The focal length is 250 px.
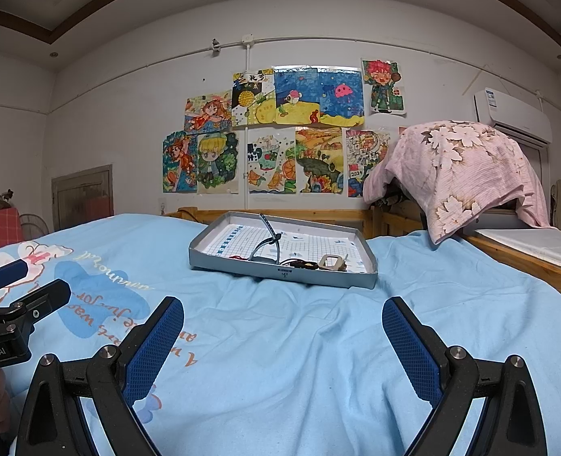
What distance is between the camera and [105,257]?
371 mm

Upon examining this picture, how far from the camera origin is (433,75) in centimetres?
112.1

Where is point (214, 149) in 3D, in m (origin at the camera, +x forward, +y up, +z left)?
(1.346, 0.449, 0.377)

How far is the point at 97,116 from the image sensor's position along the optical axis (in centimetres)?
140.5

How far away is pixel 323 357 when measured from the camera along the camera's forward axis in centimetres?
22.0

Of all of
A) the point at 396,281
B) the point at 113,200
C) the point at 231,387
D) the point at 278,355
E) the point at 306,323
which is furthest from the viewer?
the point at 113,200

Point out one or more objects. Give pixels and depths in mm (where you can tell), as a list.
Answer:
- wooden bed rail [529,260]
- pink floral cloth [469,171]: 476 mm

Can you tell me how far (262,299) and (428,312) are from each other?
0.240 metres

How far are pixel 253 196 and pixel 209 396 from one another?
1238 millimetres

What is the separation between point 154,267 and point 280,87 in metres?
1.225

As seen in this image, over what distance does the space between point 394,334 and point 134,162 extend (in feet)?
5.724

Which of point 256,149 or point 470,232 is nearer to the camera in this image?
point 470,232

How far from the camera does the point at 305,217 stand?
4.238ft

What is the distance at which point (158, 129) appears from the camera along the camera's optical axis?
4.484 ft

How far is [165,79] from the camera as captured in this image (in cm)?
131.2

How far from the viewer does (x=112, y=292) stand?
0.998ft

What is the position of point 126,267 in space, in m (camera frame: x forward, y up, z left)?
(0.386, -0.072, 0.280)
